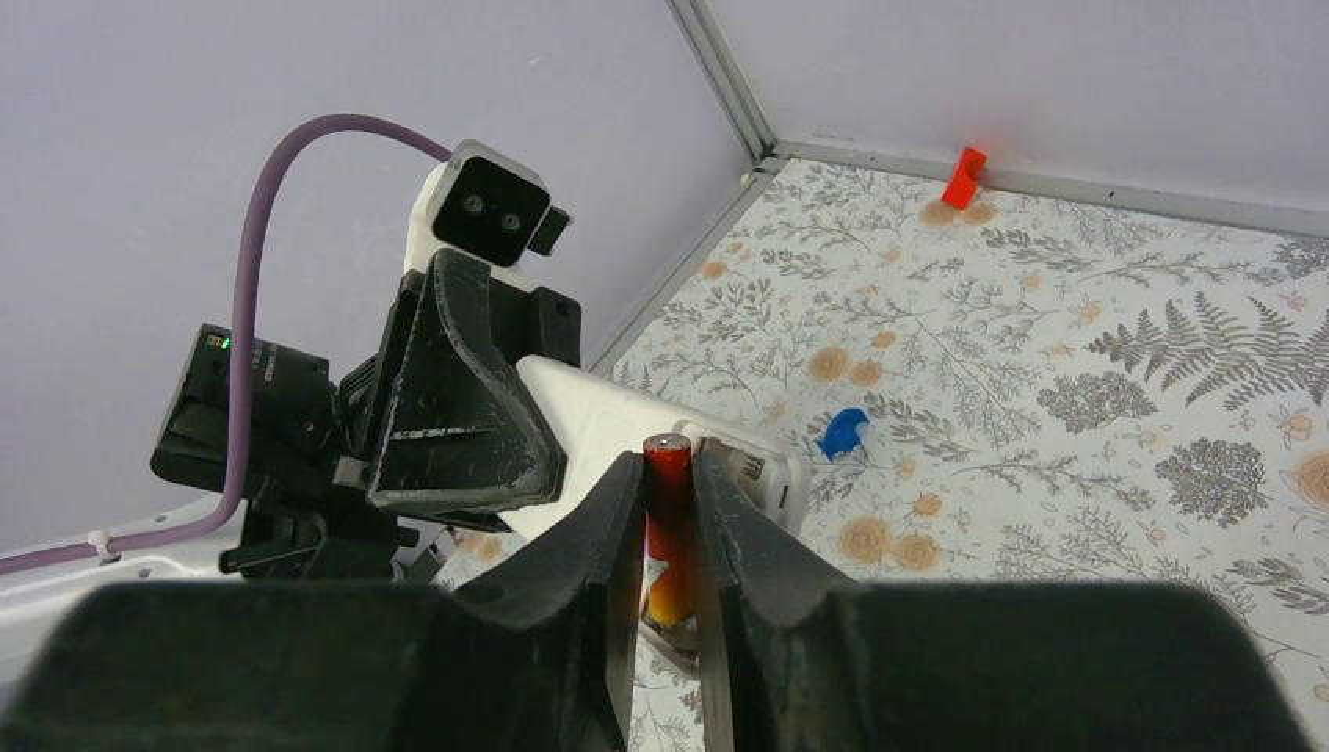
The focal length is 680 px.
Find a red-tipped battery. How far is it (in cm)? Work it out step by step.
Pixel: (666, 447)
Edges: (667, 434), (672, 623)
Apparent span = √((672 − 667)² + (623 − 434)²) = 189 px
Physical span ≈ 4.0 cm
Distance from the camera = focal length × physical span ÷ apparent span = 680 × 4.0 ÷ 189 = 14.4 cm
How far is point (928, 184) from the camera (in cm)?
71.2
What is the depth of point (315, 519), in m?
0.307
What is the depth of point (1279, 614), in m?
0.383
